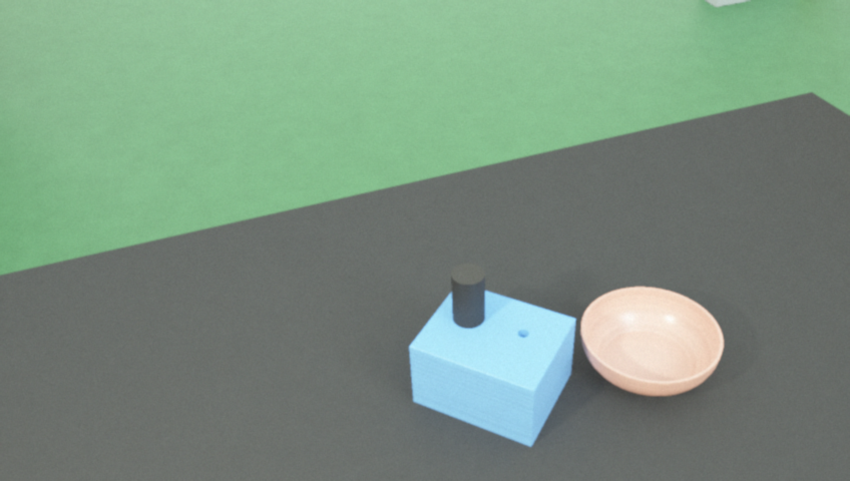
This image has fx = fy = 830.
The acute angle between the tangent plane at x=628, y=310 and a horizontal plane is 57°.
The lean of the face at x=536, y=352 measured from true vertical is 90°.
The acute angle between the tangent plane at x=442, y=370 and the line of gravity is 0°.
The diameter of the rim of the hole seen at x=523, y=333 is 0.6 cm.
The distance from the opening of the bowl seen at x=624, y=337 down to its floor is 2.3 cm.
